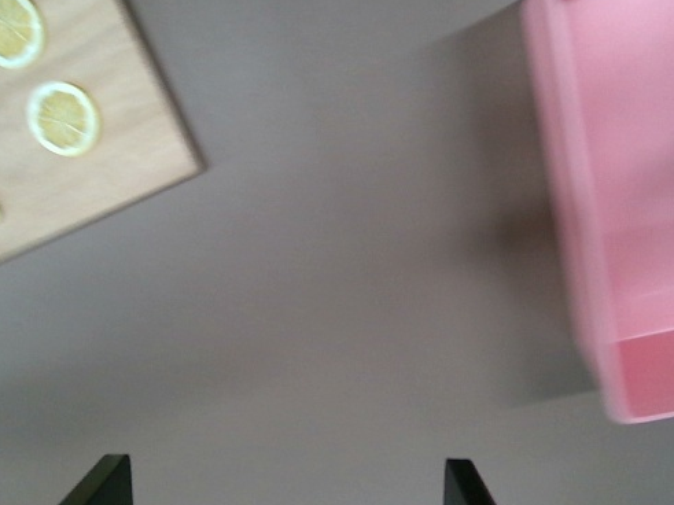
<question>how much do i slide the jaws over and up or down so they're lined up on the bin at (655, 220)
Give it in mm. Number only. Positive means right and up.</question>
<answer>(283, 73)</answer>
